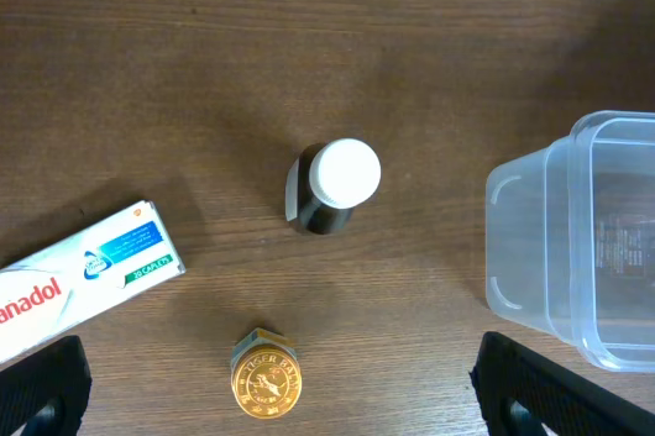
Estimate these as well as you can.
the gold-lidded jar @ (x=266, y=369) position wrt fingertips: 1 cm to the left / 11 cm down / 9 cm forward
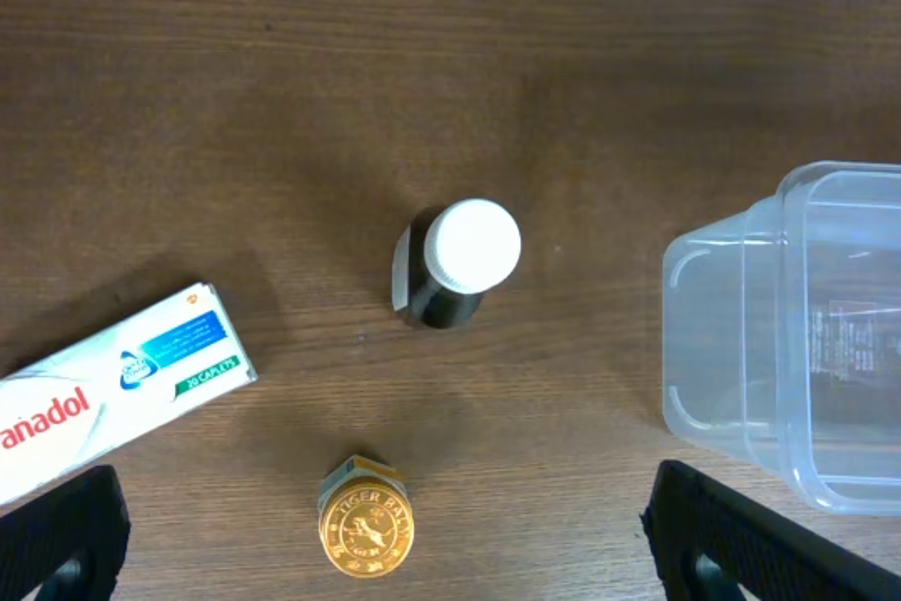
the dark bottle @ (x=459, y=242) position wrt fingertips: 2 cm to the right / 1 cm up / 10 cm forward
